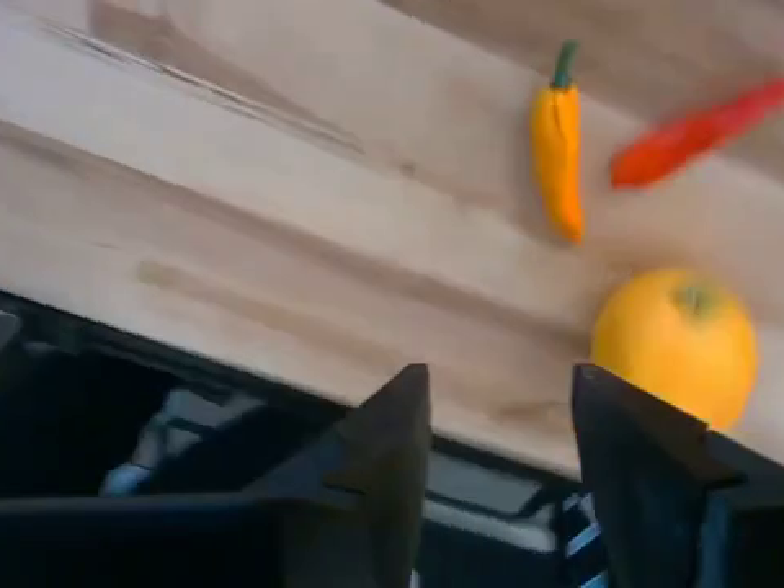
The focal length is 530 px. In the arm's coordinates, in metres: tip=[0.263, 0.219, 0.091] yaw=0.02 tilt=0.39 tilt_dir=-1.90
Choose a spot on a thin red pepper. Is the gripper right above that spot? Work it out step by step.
Thin red pepper: pixel (704, 126)
Spot straight below the gripper: (530, 169)
Error right in the picture ≈ 0.050 m
Error up in the picture ≈ 0.021 m
Picture right, in the arm's axes = (cos(yaw), sin(yaw)) = (cos(0.02), sin(0.02)) = (1.000, 0.020)
Picture up, in the arm's axes = (-sin(yaw), cos(yaw)) = (-0.020, 1.000)
Move = error right × picture right + error up × picture up = 0.050 × (1.000, 0.020) + 0.021 × (-0.020, 1.000) = (0.050, 0.022) m
Target = tip + move = (0.263, 0.219) + (0.050, 0.022) = (0.313, 0.241) m
Length of the move = √(0.050² + 0.022²) = 0.055 m
Lined up (within 0.02 m)? 0.055 ≥ 0.02, so no
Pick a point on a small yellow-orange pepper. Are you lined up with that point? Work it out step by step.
Small yellow-orange pepper: pixel (557, 146)
Spot straight below the gripper: (530, 169)
Error right in the picture ≈ 0.008 m
Error up in the picture ≈ 0.014 m
Picture right, in the arm's axes = (cos(yaw), sin(yaw)) = (cos(0.02), sin(0.02)) = (1.000, 0.020)
Picture up, in the arm's axes = (-sin(yaw), cos(yaw)) = (-0.020, 1.000)
Move = error right × picture right + error up × picture up = 0.008 × (1.000, 0.020) + 0.014 × (-0.020, 1.000) = (0.008, 0.014) m
Target = tip + move = (0.263, 0.219) + (0.008, 0.014) = (0.271, 0.233) m
Length of the move = √(0.008² + 0.014²) = 0.016 m
Lined up (within 0.02 m)? 0.016 < 0.02, so yes
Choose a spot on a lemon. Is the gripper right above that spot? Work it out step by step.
Lemon: pixel (675, 347)
Spot straight below the gripper: (530, 169)
Error right in the picture ≈ 0.051 m
Error up in the picture ≈ -0.038 m
Picture right, in the arm's axes = (cos(yaw), sin(yaw)) = (cos(0.02), sin(0.02)) = (1.000, 0.020)
Picture up, in the arm's axes = (-sin(yaw), cos(yaw)) = (-0.020, 1.000)
Move = error right × picture right + error up × picture up = 0.051 × (1.000, 0.020) + (-0.038) × (-0.020, 1.000) = (0.052, -0.037) m
Target = tip + move = (0.263, 0.219) + (0.052, -0.037) = (0.315, 0.182) m
Length of the move = √(0.052² + (-0.037)²) = 0.064 m
Lined up (within 0.02 m)? 0.064 ≥ 0.02, so no
